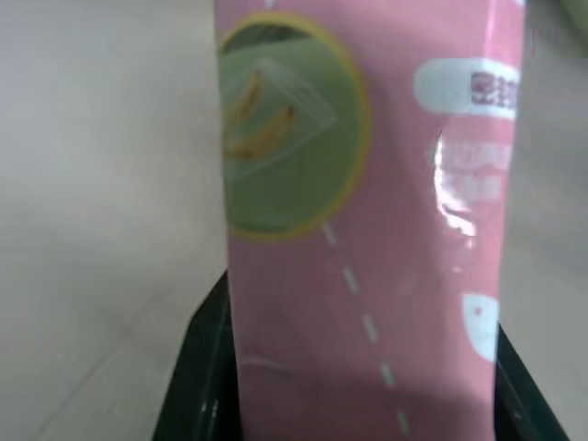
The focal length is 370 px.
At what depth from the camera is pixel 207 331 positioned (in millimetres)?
66

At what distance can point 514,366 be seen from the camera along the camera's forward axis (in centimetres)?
6.6

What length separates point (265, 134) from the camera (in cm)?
6.8

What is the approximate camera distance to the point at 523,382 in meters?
0.064

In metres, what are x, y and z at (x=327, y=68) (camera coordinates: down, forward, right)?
(-0.027, 0.064, 0.006)

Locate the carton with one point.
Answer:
(369, 229)

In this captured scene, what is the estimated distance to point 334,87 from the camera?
0.210 ft

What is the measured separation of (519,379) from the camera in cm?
6.4

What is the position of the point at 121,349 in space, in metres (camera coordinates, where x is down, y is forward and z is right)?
(0.065, 0.181, -0.086)

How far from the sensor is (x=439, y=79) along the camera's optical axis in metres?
0.062

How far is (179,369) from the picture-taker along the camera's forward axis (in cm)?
6.0

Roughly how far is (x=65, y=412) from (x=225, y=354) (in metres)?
0.157
